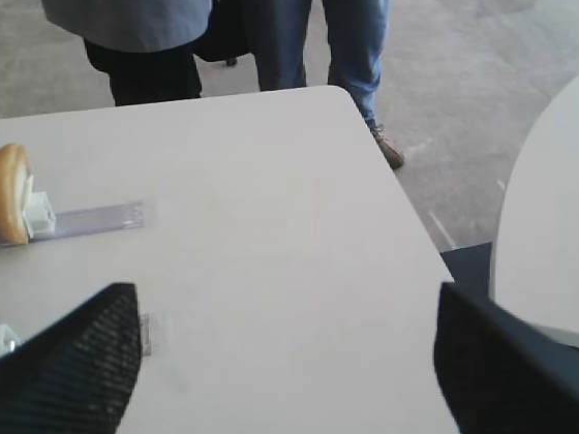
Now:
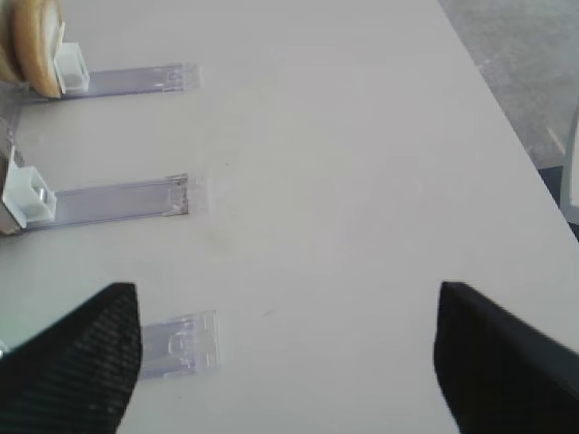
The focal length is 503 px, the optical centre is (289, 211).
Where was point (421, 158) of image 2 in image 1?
[358, 285]
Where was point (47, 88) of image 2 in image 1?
[16, 238]
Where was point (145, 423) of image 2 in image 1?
out of view
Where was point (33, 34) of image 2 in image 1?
[5, 195]
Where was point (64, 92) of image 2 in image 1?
[32, 236]
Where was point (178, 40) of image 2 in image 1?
[138, 177]
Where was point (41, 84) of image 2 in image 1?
[11, 235]
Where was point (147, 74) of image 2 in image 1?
[110, 213]
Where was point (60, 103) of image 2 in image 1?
[28, 246]
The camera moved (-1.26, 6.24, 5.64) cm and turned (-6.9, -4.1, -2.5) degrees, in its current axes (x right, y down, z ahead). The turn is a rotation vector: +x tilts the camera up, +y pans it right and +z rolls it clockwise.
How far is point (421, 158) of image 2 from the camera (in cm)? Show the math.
Match in image 1: (358, 285)
Lens distortion: small
With the camera's turn undone = (358, 285) rotated by (6.9, 4.1, 2.5) degrees = (392, 228)
Shift in y = 228 − 158 = 70 px
Pixels from centre = 228 − 211 = 17 px
Depth = (focal length × move down − pixels from centre × move ahead) ÷ shift = (503 × 6.24 − 17 × 5.64) ÷ 70 = (3138.72 − 95.88) ÷ 70 = 3042.84 ÷ 70 = 43.5 cm
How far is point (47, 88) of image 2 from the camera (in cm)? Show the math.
Match in image 1: (16, 238)
Lens distortion: small
With the camera's turn undone = (16, 238) rotated by (6.9, 4.1, 2.5) degrees = (61, 167)
Shift in y = 167 − 88 = 79 px
Pixels from centre = 167 − 211 = -44 px
Depth = (focal length × move down − pixels from centre × move ahead) ÷ shift = (503 × 6.24 − (-44) × 5.64) ÷ 79 = (3138.72 − (-248.16)) ÷ 79 = 3386.88 ÷ 79 = 42.9 cm
